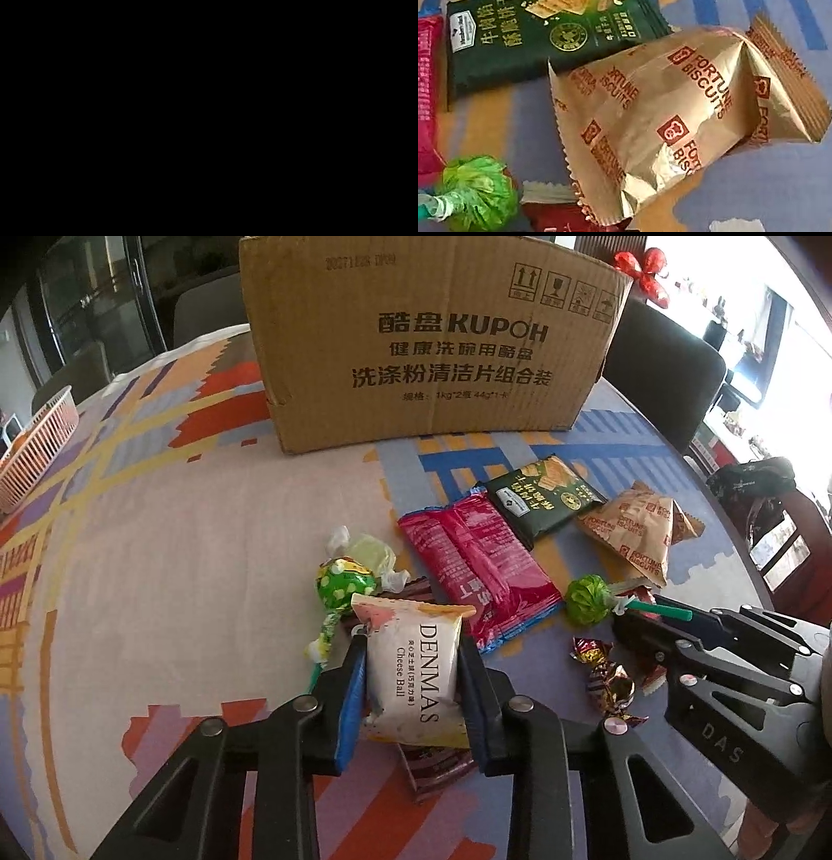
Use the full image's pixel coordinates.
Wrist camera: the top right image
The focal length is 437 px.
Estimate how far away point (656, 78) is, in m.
0.115
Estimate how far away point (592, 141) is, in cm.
12.3
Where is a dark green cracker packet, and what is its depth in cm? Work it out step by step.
Pixel: (550, 30)
Edge pixels: (447, 51), (650, 0)
Size in pixels = √((650 - 447)² + (51 - 0)²) = 209 px
True size ≈ 8.2 cm
Depth = focal length · true size / size in pixels = 437 · 8.2 / 209 = 17.1 cm
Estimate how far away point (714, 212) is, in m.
0.128
